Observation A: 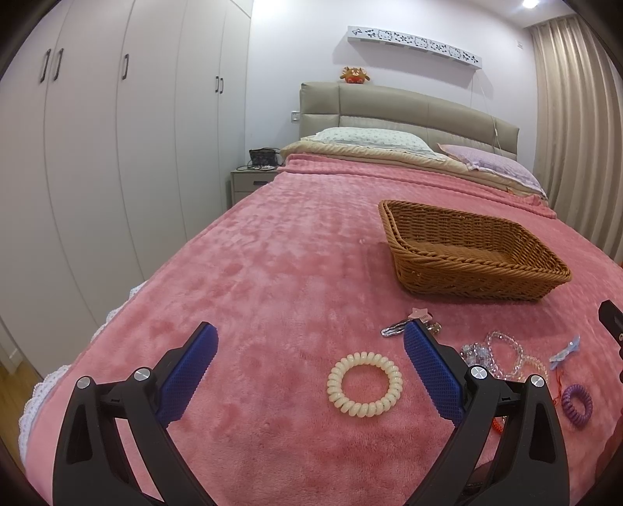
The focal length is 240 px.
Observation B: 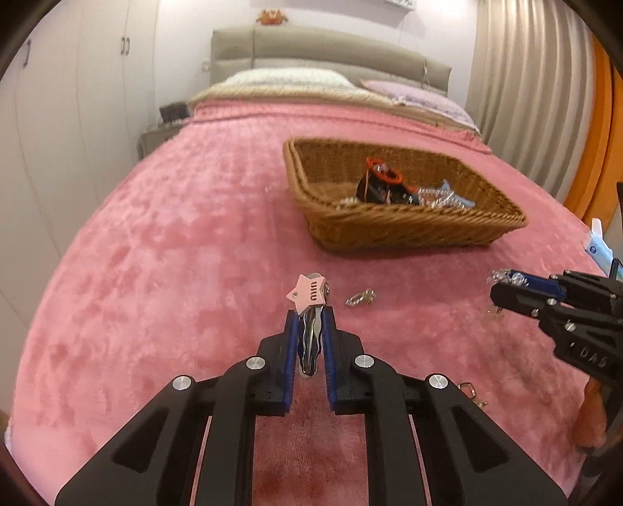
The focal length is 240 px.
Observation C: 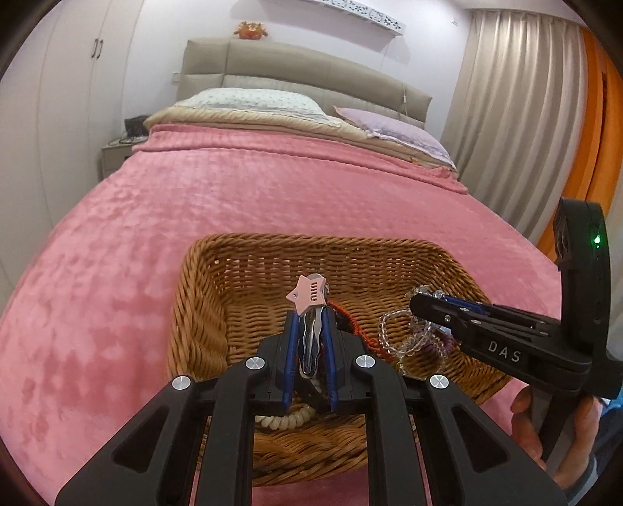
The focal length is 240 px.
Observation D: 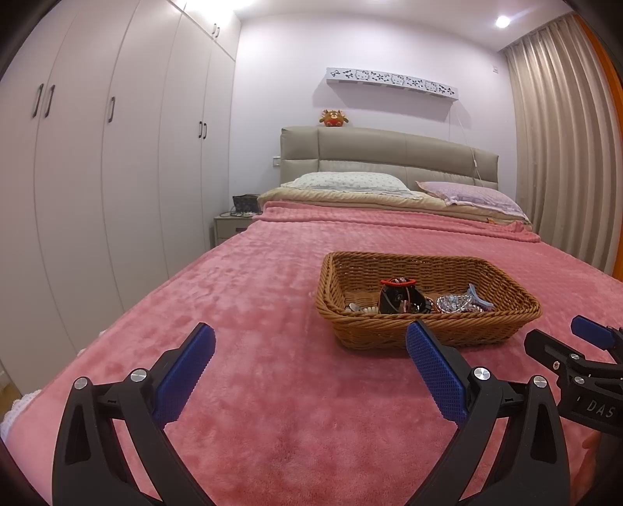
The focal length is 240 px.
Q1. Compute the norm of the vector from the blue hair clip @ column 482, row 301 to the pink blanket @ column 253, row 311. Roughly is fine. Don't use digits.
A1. Thirty-two centimetres

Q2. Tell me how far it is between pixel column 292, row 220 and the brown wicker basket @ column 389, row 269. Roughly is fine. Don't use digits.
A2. Sixty-nine centimetres

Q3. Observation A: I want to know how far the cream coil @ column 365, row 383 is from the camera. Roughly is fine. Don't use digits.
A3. Sixteen centimetres

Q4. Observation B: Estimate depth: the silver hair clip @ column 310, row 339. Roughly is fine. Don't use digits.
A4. Eleven centimetres

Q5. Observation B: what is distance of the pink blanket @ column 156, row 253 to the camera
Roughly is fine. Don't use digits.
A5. Nineteen centimetres

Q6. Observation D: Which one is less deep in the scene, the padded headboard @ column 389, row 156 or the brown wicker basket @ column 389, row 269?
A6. The brown wicker basket

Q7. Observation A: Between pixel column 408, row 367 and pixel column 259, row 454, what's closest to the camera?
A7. Pixel column 259, row 454

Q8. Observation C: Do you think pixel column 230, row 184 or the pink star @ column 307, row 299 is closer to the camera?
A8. The pink star @ column 307, row 299

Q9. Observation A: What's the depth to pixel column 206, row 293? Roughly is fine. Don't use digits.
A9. Twenty-four centimetres

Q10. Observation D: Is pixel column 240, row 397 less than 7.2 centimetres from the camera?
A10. No

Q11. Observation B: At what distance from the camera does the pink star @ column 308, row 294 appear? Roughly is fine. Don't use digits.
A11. Thirteen centimetres

